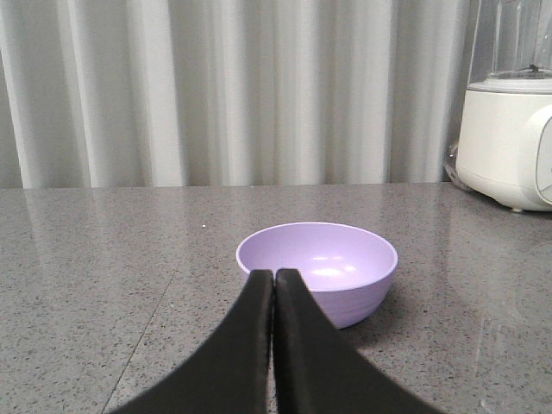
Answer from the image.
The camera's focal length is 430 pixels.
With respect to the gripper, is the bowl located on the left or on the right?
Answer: right
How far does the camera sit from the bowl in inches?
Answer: 15.9 inches
